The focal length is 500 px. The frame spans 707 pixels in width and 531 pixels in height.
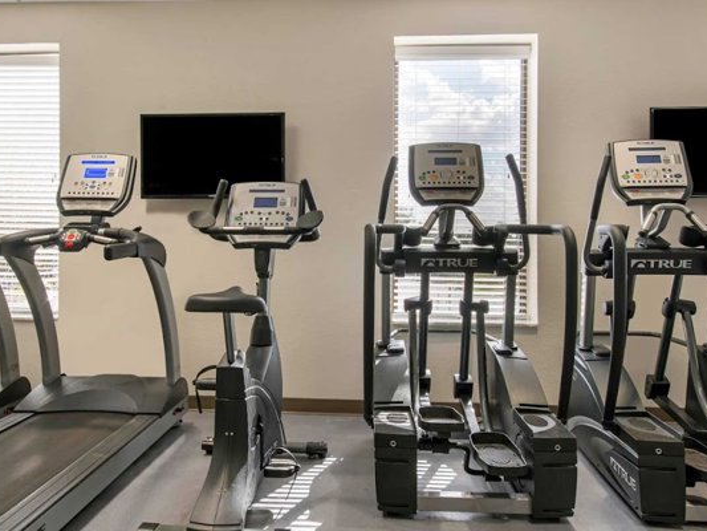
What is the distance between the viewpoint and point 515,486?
2.39m

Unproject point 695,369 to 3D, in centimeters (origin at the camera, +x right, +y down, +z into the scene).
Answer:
(179, 55, 276)

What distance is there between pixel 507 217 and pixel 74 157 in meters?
2.94

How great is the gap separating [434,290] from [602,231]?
57.1 inches

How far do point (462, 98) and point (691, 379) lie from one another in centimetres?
231

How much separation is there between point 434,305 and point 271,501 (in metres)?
1.93

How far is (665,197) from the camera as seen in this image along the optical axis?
2647 mm

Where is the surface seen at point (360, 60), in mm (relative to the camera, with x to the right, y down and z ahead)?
(40, -1451, 3559)

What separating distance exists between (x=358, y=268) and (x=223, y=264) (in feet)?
3.23

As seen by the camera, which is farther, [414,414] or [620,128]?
[620,128]

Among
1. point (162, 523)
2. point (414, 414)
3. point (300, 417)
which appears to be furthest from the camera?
point (300, 417)

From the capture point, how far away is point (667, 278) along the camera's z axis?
3572mm

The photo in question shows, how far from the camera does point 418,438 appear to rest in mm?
2295

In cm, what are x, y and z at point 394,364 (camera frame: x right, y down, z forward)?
(22, 54, 276)

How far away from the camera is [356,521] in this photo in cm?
219

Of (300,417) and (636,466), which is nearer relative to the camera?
(636,466)

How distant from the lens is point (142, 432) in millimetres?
2673

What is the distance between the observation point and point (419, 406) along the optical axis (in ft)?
8.77

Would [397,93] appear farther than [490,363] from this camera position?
Yes

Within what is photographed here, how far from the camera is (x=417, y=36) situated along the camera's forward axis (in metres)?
3.58

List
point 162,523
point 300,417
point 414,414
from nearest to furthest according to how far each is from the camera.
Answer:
point 162,523 → point 414,414 → point 300,417

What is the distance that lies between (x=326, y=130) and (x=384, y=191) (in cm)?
109

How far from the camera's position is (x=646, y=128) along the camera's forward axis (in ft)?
11.6
